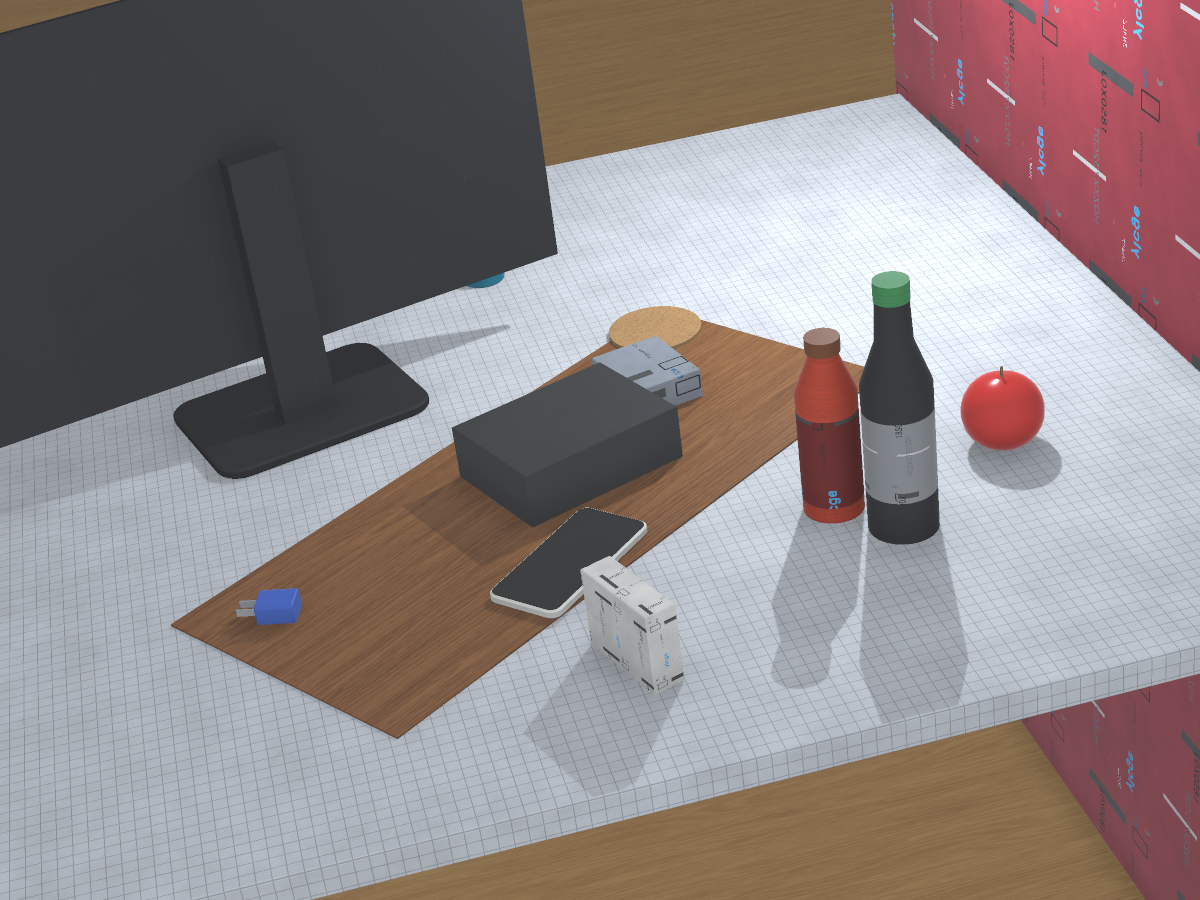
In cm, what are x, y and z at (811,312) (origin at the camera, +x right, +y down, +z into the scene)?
(21.3, -13.9, 213.7)

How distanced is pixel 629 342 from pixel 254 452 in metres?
0.388

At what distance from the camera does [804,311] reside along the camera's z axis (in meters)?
2.141

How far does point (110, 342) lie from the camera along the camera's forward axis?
6.400 feet

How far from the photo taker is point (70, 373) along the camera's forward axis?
1.944 meters

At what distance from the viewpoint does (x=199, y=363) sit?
78.90 inches

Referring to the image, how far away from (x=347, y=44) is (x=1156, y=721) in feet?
3.580

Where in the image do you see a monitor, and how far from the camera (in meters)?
[253,206], 1.937 meters

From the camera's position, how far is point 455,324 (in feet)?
7.247

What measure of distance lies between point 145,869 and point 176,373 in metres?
0.607

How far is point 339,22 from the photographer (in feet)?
6.349

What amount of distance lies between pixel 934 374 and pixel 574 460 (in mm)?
379

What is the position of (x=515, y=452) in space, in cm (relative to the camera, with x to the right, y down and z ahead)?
(-7.4, 0.2, 185.9)

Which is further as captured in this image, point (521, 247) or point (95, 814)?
point (521, 247)

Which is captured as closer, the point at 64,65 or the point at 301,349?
the point at 64,65

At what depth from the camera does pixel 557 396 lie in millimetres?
1936

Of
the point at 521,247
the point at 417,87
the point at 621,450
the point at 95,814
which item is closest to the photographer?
the point at 95,814

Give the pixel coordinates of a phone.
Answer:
[562, 560]

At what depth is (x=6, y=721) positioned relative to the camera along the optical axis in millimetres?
1699
